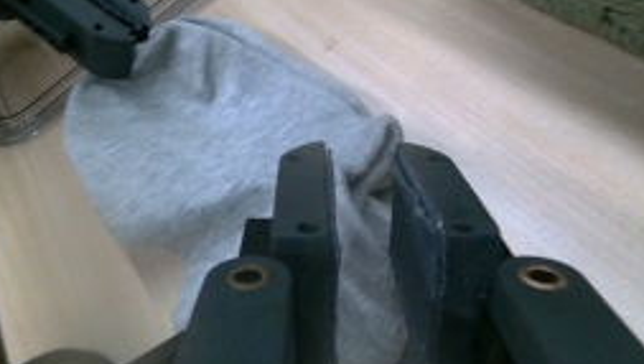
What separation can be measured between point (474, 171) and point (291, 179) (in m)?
0.08

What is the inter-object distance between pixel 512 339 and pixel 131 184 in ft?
0.41

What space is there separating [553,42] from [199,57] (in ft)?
0.37

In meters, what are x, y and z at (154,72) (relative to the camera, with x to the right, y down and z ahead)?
(-0.057, -0.037, 0.186)

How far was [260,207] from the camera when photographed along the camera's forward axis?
0.486 ft

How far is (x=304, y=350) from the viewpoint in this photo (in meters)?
0.07

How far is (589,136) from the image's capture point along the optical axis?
0.15 meters

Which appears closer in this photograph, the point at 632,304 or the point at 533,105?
the point at 632,304

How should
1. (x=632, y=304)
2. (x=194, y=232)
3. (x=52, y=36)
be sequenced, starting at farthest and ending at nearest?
(x=52, y=36) > (x=194, y=232) > (x=632, y=304)

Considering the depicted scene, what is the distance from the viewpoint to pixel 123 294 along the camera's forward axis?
0.17 meters

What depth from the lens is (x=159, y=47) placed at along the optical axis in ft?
0.61

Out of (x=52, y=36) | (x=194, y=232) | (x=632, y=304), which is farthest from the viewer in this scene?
(x=52, y=36)

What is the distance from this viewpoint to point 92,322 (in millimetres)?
173

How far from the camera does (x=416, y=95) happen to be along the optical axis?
17.4 cm

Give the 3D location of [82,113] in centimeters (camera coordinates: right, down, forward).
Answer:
(-7.9, -2.3, 17.9)

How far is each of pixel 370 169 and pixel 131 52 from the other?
0.10m

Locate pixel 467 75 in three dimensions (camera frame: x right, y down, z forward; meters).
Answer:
(0.045, -0.033, 0.171)

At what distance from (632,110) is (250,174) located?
0.10 meters

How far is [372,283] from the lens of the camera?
10.5 centimetres

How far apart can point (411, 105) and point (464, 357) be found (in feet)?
0.36

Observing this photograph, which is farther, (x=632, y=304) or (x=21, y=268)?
(x=21, y=268)

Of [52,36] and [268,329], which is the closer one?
[268,329]

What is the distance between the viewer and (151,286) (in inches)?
6.78
